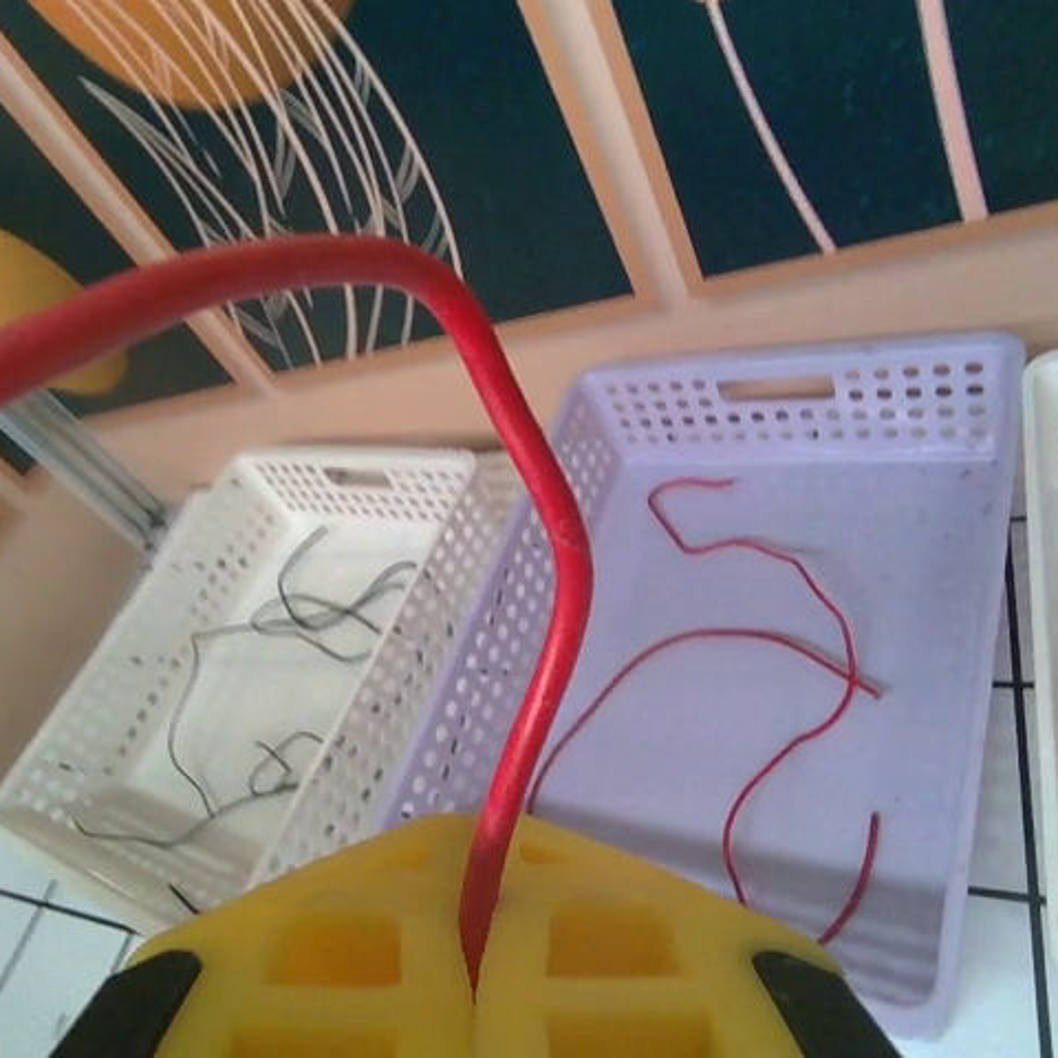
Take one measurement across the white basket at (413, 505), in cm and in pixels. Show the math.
Actual size ≈ 33.8 cm
Opposite edges: (117, 915), (421, 449)
Apparent size = √((421 − 117)² + (915 − 449)²) = 556 px
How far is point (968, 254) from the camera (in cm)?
46.8
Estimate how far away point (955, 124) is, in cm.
41.9
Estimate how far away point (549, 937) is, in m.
0.069
